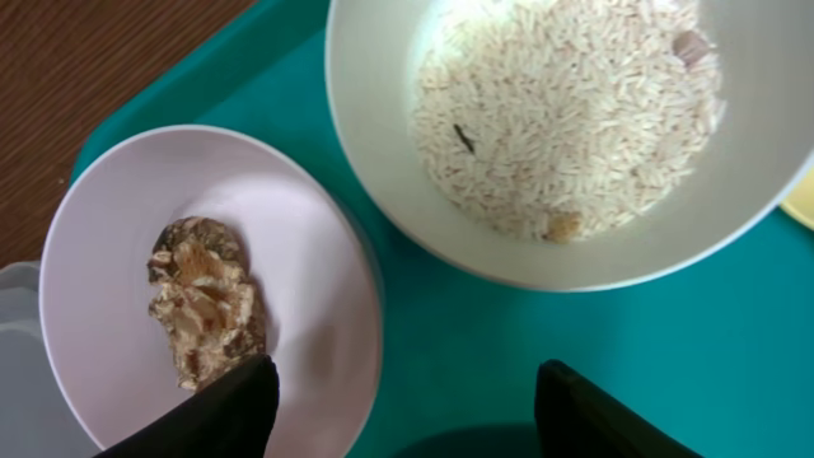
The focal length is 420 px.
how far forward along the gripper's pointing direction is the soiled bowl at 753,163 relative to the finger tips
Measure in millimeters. It's 28 mm.
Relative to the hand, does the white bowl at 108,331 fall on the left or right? Left, no doubt.
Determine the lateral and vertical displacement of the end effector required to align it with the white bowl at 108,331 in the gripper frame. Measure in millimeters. Shift 110 mm left and 28 mm down.
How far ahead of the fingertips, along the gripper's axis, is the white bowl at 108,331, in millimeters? Close to 48 mm.
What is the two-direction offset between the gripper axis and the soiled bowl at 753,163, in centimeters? Shift 8.7 cm right and 4.2 cm up.
